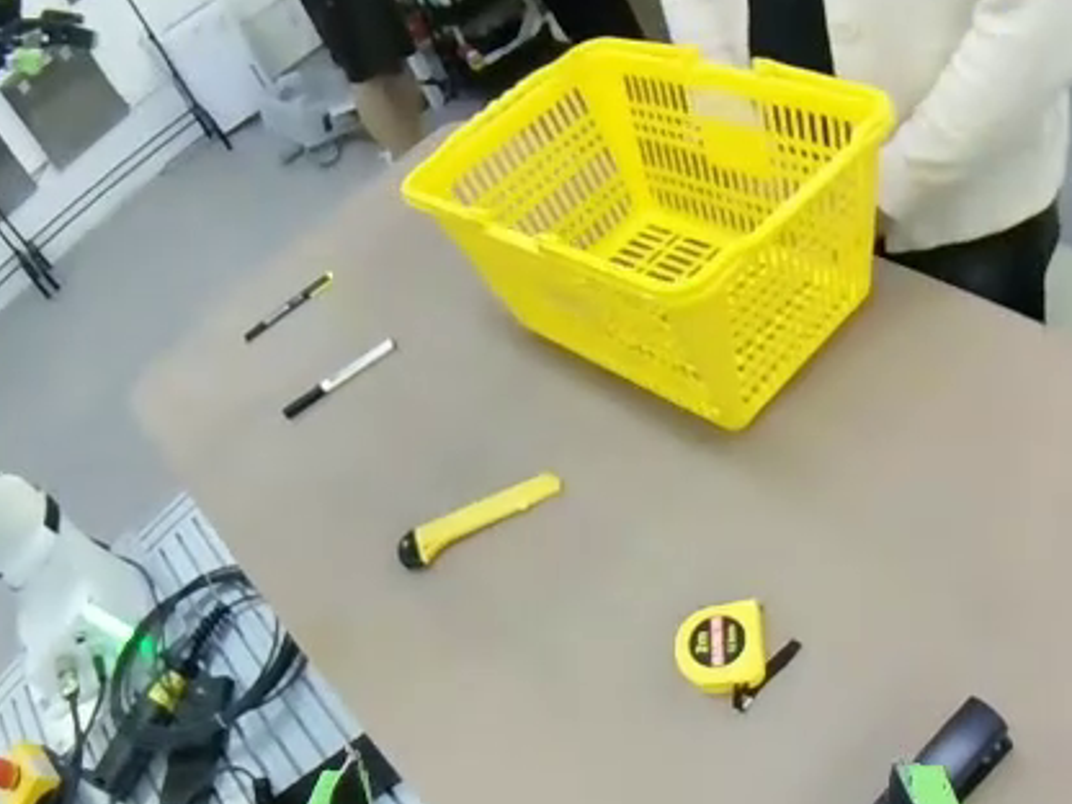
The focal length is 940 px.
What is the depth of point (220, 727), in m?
0.872
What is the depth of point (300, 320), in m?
1.034
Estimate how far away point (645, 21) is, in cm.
244.8
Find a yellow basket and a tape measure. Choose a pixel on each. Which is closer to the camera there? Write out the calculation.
Yellow basket: pixel (663, 207), depth: about 91.1 cm
Tape measure: pixel (720, 658), depth: about 60.5 cm
Comparison: 60.5 < 91.1
Answer: tape measure
